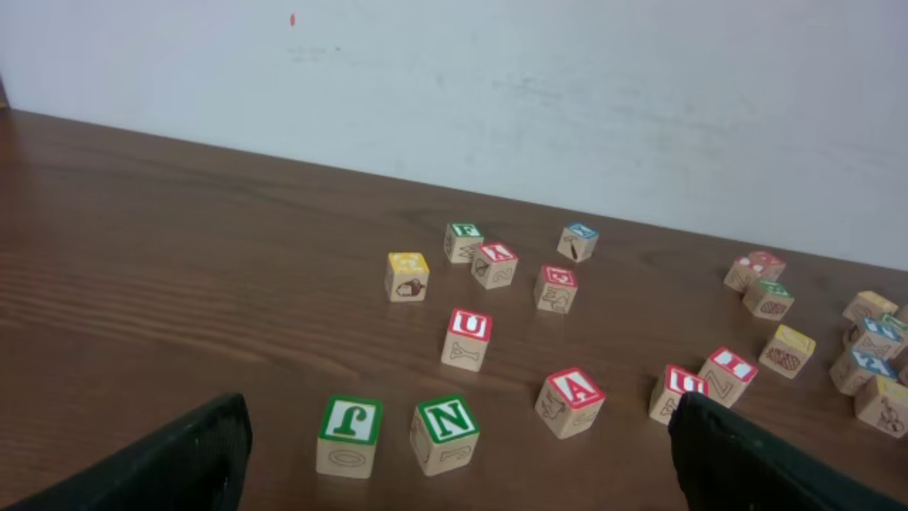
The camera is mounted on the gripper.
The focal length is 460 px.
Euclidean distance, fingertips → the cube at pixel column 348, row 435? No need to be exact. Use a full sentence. From the fingertips, the distance to the cube at pixel column 348, row 435 comes to 165 mm.
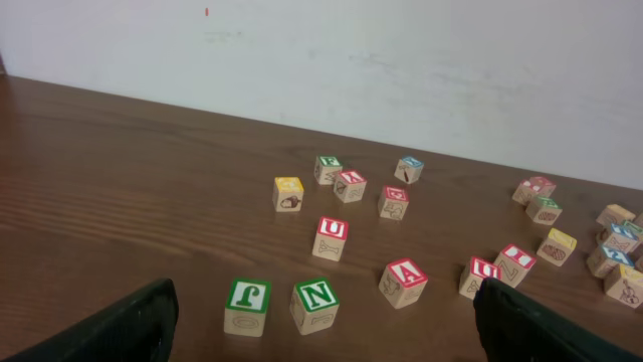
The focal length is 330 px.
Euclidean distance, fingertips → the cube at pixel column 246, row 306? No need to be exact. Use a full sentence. From the fingertips, the distance to the cube at pixel column 246, row 306 comes to 166 mm.
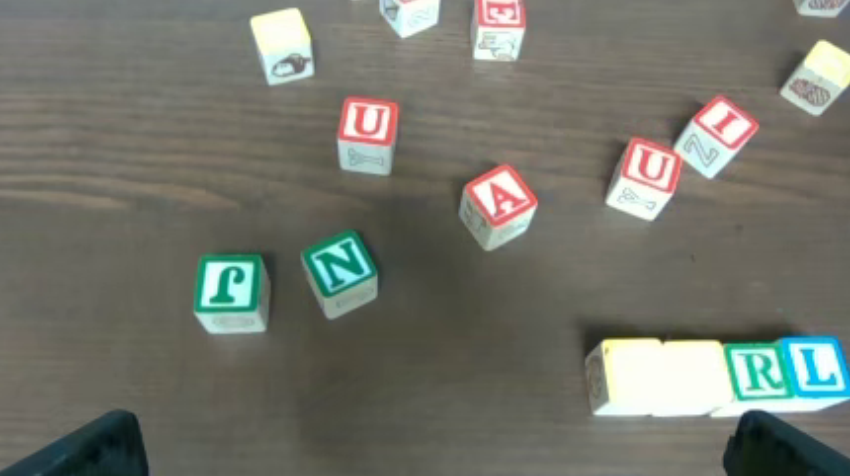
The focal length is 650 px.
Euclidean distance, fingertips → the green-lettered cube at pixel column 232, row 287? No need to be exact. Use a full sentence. From the fingertips, the distance to the green-lettered cube at pixel column 232, row 287 comes to 229 mm.
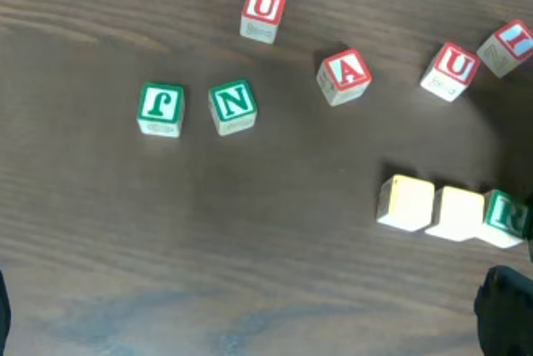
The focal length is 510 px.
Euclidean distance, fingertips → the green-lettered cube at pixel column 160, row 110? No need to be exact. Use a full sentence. From the fingertips, the distance to the green-lettered cube at pixel column 160, row 110 comes to 285 mm.
